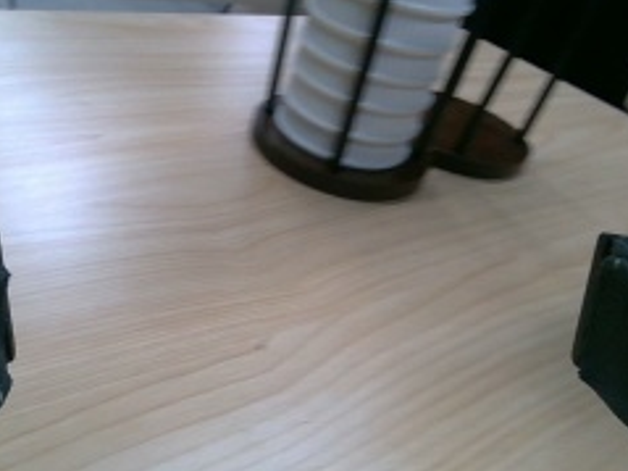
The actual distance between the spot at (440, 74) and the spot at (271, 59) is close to 7.2 inches.
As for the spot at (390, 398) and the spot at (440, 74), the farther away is the spot at (440, 74).
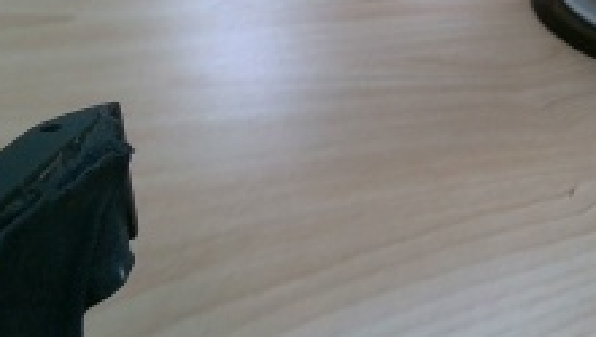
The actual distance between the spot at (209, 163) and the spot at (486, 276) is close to 4.3 inches.
